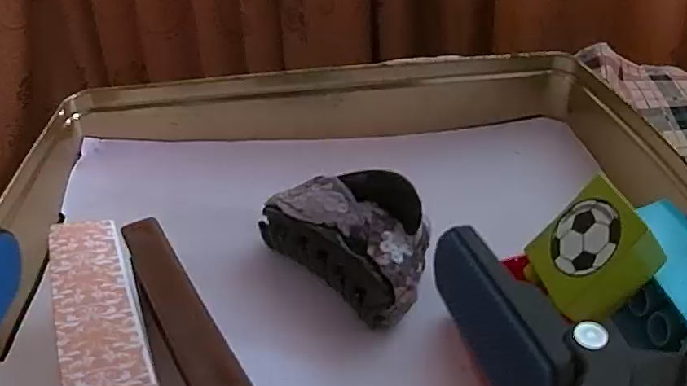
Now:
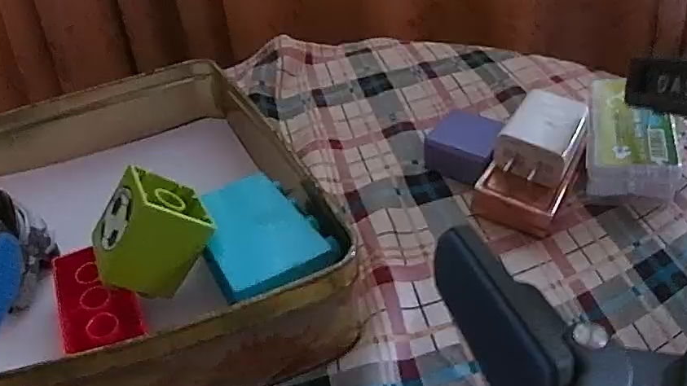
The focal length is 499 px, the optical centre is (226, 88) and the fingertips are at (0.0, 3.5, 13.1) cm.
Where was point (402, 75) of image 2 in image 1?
out of view
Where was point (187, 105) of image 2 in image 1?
[531, 100]
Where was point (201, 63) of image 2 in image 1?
[564, 58]
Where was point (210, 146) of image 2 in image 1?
[559, 152]
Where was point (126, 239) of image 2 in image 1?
[612, 263]
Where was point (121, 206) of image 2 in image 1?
[594, 223]
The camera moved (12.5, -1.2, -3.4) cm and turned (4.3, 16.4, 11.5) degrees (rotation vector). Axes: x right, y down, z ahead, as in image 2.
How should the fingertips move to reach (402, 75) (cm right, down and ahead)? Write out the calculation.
In image 1: out of view, so can't triangulate
Estimated depth ≈ 33.5 cm
Right of the camera ≈ 12.4 cm
Down from the camera ≈ -0.9 cm
Offset = (right, down, depth) - fingertips = (12.4, -0.9, 33.5) - (0.0, 3.5, 13.1) = (12.4, -4.4, 20.4) cm
Would closing now pinch that exact spot? no
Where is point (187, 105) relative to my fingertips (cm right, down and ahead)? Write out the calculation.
In image 1: (531, 100)
Lens distortion: too large to triangulate
Estimated depth ≈ 32.2 cm
Right of the camera = (x - centre x) × depth / focal length = (187 - 226) × 32.2 / 499 = -2.5 cm
Down from the camera = (y - centre y) × depth / focal length = (105 - 88) × 32.2 / 499 = 1.1 cm
Offset = (right, down, depth) - fingertips = (-2.5, 1.1, 32.2) - (0.0, 3.5, 13.1) = (-2.5, -2.4, 19.1) cm
Would closing now pinch that exact spot? no
